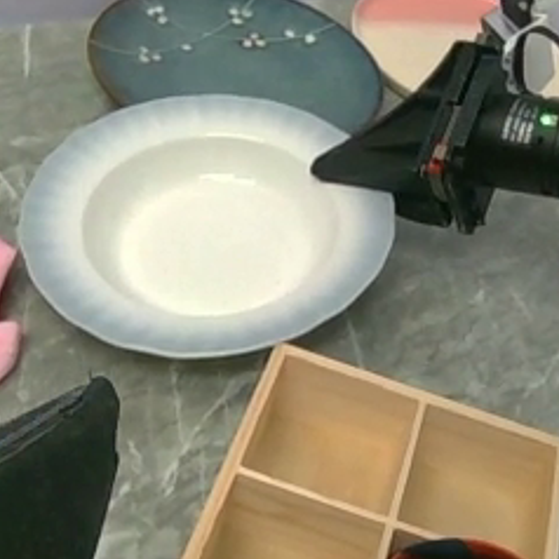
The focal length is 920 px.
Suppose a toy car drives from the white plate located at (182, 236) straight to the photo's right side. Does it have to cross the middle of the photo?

Yes.

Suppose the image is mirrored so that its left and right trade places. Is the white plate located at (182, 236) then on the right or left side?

Right.

